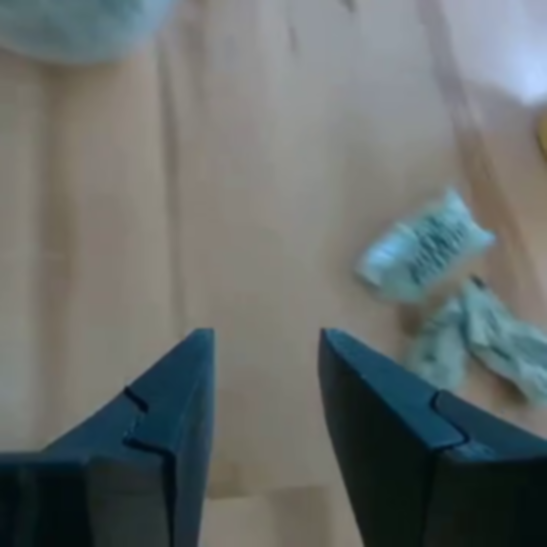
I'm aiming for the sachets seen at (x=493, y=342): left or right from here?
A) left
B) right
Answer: B
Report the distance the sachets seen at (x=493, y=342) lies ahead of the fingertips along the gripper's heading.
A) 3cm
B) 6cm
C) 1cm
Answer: B
